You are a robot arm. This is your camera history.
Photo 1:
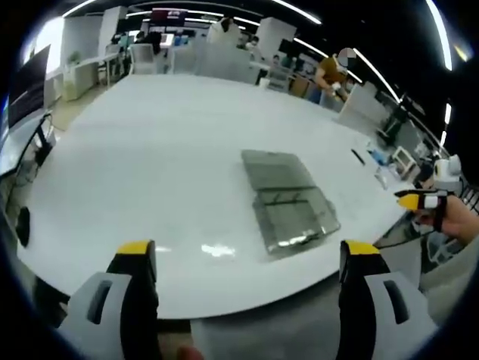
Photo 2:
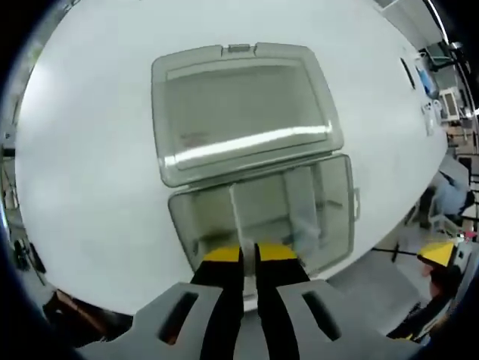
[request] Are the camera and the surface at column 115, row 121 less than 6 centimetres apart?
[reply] No.
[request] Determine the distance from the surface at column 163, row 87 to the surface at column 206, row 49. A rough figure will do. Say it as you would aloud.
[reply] Five centimetres.
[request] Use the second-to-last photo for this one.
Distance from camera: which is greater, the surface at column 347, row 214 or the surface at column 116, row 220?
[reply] The surface at column 347, row 214.
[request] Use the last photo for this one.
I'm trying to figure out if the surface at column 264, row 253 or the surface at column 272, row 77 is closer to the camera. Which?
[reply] The surface at column 264, row 253.
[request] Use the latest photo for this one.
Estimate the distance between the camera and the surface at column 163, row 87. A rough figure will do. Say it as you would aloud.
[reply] Eleven centimetres.
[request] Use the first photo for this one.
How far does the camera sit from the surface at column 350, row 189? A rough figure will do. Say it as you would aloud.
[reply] Forty-six centimetres.
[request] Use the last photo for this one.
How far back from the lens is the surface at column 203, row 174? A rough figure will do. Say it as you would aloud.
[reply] Twelve centimetres.
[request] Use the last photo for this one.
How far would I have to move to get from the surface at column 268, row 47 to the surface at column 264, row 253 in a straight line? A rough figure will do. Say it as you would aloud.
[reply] Seventeen centimetres.
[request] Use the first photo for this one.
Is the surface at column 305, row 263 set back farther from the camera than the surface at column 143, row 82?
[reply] No.
